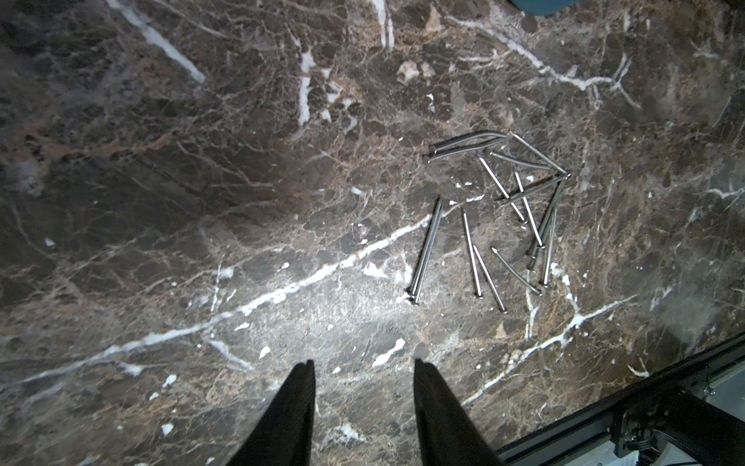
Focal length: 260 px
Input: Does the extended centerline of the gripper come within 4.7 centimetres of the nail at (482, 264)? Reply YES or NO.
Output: NO
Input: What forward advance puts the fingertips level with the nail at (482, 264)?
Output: 4.8 inches
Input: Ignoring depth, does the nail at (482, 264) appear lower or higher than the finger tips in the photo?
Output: higher
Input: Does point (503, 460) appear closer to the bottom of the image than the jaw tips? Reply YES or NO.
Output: YES
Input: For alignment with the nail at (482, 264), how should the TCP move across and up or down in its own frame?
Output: right by 3.9 inches, down by 1.5 inches
